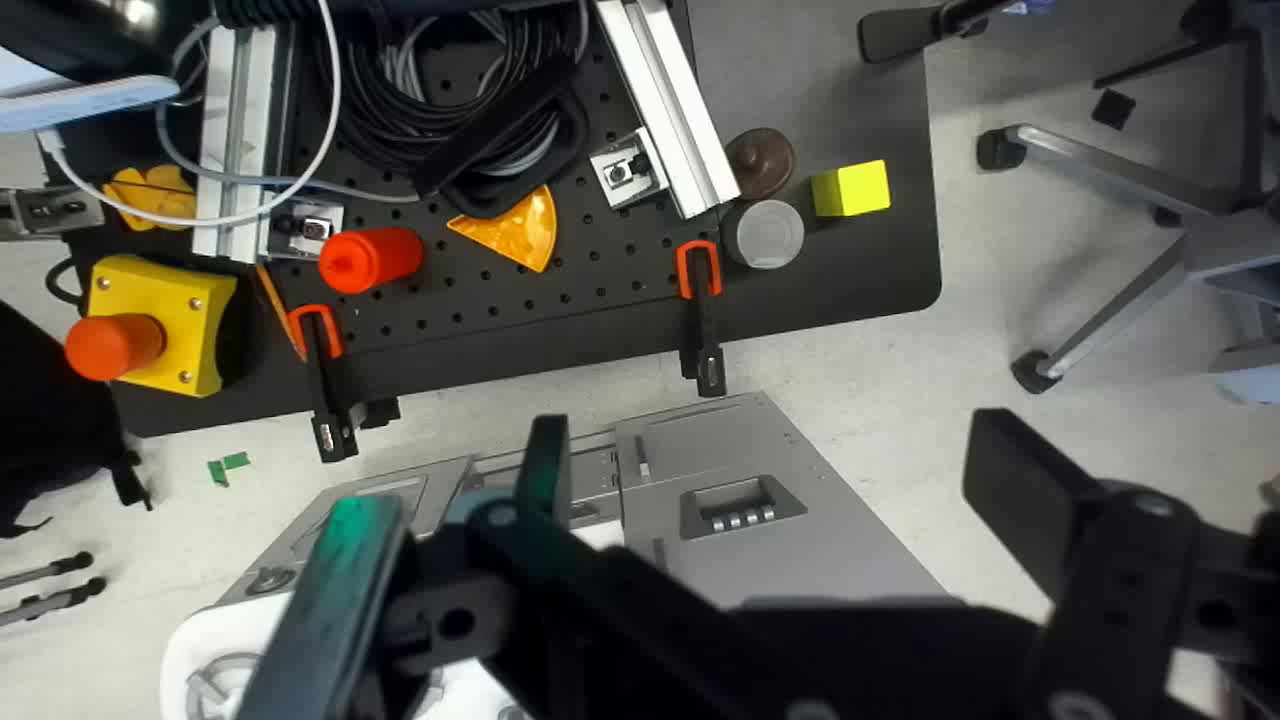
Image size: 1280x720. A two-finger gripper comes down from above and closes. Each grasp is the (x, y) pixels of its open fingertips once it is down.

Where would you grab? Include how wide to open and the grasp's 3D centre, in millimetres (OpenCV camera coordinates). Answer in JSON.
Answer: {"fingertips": [[832, 151], [858, 225]], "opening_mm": 53, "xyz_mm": [139, -116, 494]}

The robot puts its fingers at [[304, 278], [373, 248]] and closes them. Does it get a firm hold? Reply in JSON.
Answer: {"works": false, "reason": "finger_hits_object"}

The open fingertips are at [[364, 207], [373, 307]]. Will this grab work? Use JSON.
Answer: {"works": true}

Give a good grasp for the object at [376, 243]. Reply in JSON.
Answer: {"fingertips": [[358, 203], [374, 310]]}

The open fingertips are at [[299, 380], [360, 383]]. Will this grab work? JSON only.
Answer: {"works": true}

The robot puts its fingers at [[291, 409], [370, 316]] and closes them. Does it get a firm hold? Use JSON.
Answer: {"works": true}

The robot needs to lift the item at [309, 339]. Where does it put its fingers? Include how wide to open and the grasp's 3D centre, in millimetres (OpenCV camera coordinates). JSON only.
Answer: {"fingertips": [[304, 386], [352, 374]], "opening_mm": 34, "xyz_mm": [-215, 13, 508]}

